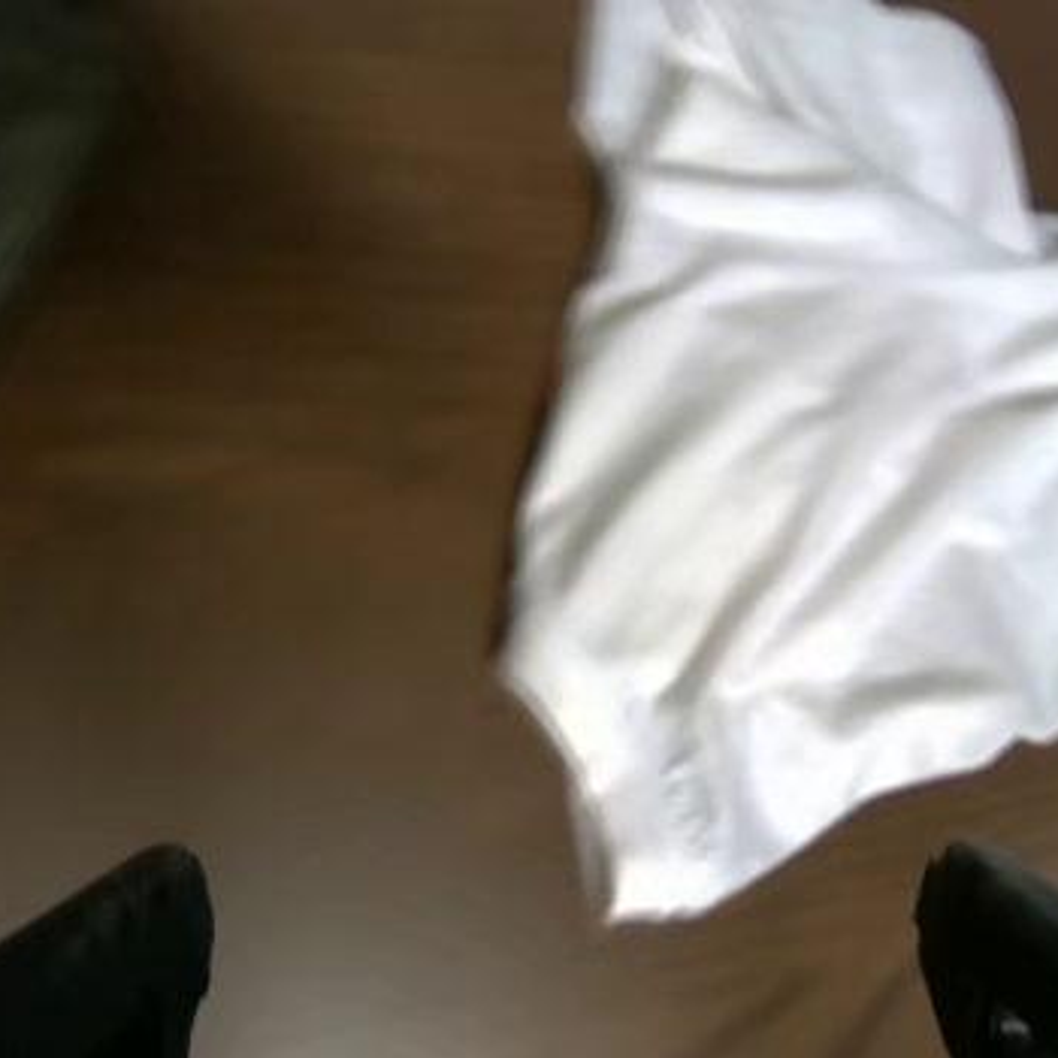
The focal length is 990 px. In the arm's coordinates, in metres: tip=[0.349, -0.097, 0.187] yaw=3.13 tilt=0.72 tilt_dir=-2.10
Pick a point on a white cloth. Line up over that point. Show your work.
White cloth: pixel (996, 464)
Spot straight below the gripper: (285, 760)
Gap right in the picture ≈ 0.259 m
Gap up in the picture ≈ 0.108 m
Picture right, in the arm's axes = (cos(yaw), sin(yaw)) = (cos(3.13), sin(3.13)) = (-1.000, 0.012)
Picture up, in the arm's axes = (-sin(yaw), cos(yaw)) = (-0.012, -1.000)
Move = gap right * picture right + gap up * picture up = 0.259 * (-1.000, 0.012) + 0.108 * (-0.012, -1.000) = (-0.260, -0.105) m
New position = tip + move = (0.349, -0.097) + (-0.260, -0.105) = (0.089, -0.202) m
Distance to move = sqrt((-0.260)^2 + (-0.105)^2) = 0.280 m
Lined up before the move (within 0.02 m)? 0.280 >= 0.02, so no
